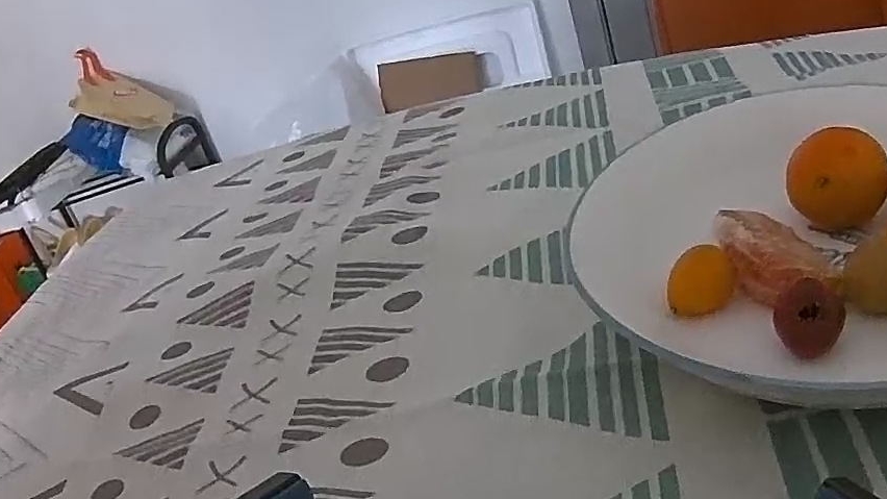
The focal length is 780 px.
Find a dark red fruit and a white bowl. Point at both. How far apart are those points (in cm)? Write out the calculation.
Dark red fruit: at (808, 316), depth ≈ 24.2 cm
White bowl: at (617, 221), depth ≈ 30.1 cm
Difference across the image ≈ 6.7 cm
Depth difference = 30.1 − 24.2 = 5.9 cm
Distance = √(difference across the image² + depth difference²) = √(6.7² + 5.9²) = 8.9 cm
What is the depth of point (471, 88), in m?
1.734
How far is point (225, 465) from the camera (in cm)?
28.4
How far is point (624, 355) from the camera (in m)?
0.278
